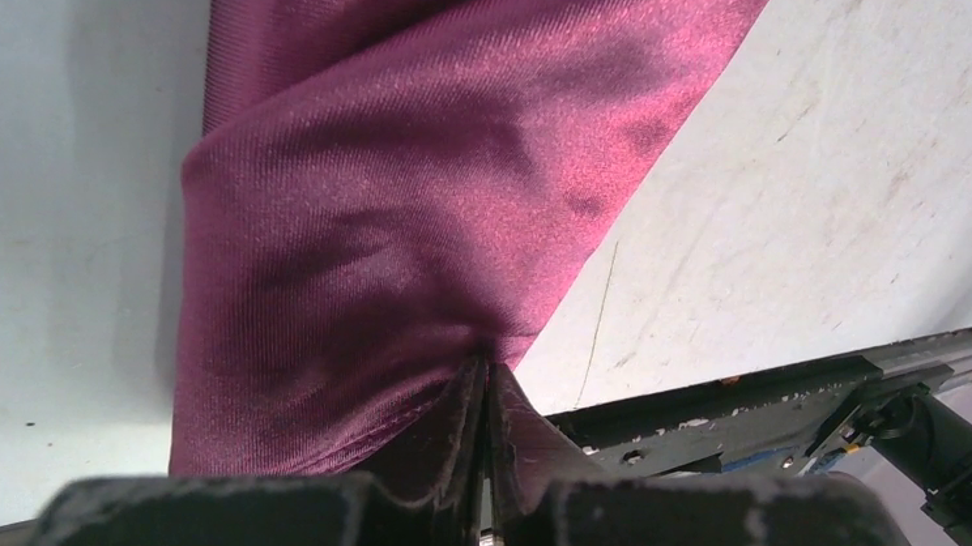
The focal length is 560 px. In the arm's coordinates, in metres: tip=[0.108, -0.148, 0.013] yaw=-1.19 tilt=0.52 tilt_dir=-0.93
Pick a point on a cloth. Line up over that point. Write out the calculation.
Cloth: at (440, 124)
Spot straight below the gripper: (465, 350)
Offset right in the picture ≈ -0.009 m
Offset up in the picture ≈ 0.072 m
Picture right, in the arm's axes = (cos(yaw), sin(yaw)) = (cos(-1.19), sin(-1.19)) = (0.372, -0.928)
Picture up, in the arm's axes = (-sin(yaw), cos(yaw)) = (0.928, 0.372)
Move = offset right × picture right + offset up × picture up = -0.009 × (0.372, -0.928) + 0.072 × (0.928, 0.372) = (0.063, 0.035) m
Target = tip + move = (0.108, -0.148) + (0.063, 0.035) = (0.171, -0.113) m
Length of the move = √(0.063² + 0.035²) = 0.072 m
Lined up already (within 0.02 m)? 0.072 ≥ 0.02, so no
